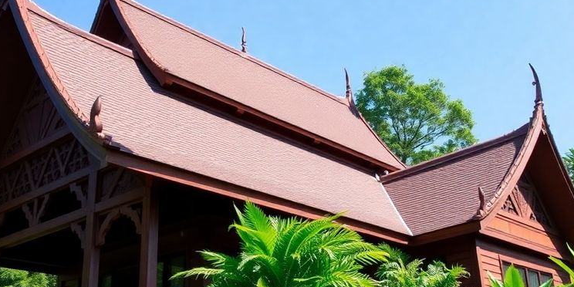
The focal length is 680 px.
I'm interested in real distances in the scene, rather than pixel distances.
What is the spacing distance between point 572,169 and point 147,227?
1083 inches

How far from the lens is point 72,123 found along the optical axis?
902 cm

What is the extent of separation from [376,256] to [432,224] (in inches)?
219

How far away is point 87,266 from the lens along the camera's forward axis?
907cm

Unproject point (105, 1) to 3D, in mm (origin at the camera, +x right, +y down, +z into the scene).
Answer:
(-4063, -3184, 15052)

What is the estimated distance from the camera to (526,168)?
15475 millimetres

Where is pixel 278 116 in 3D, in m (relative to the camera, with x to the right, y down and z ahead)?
(-0.18, -0.57, 14.58)

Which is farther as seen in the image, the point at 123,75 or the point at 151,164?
the point at 123,75

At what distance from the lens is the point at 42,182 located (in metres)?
11.0

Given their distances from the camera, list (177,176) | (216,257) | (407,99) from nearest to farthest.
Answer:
(216,257), (177,176), (407,99)

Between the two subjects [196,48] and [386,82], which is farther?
[386,82]

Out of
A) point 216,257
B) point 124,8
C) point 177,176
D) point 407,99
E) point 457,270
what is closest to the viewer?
point 216,257

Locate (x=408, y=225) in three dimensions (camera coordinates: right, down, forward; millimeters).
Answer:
(2437, 1649, 13736)

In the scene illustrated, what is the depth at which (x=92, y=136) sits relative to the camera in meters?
8.10

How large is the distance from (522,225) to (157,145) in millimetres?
8663

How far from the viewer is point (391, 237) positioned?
12383 mm

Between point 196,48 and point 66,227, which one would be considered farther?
point 196,48

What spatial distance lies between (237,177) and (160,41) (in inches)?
247

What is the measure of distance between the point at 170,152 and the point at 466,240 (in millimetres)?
6327

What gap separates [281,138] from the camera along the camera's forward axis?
1470 cm

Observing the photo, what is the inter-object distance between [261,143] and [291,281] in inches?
252

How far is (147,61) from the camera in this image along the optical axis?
1267 cm

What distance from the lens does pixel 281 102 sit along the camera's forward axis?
54.2 feet
